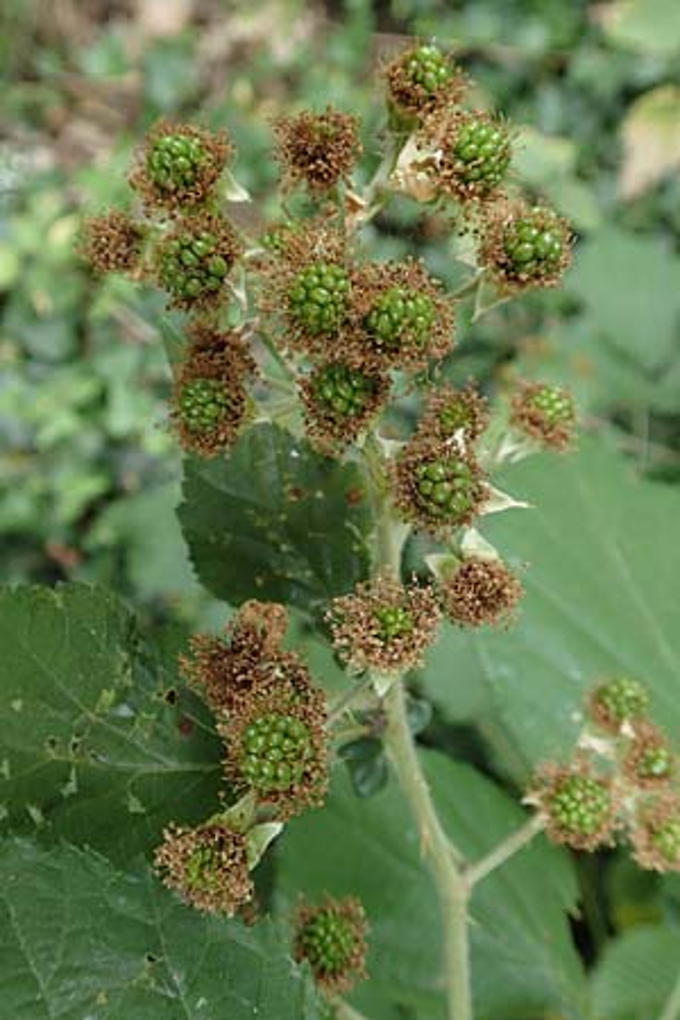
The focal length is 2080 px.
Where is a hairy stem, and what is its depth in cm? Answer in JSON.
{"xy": [504, 851], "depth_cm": 31.4}
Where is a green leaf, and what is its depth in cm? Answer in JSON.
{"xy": [275, 522], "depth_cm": 32.1}
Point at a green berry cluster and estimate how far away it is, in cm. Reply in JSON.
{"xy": [275, 751], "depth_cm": 27.3}
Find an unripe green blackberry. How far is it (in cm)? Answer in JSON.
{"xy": [334, 944], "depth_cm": 30.8}
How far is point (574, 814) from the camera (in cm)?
30.8
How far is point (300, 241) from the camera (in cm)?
27.0
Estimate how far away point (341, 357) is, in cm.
27.1
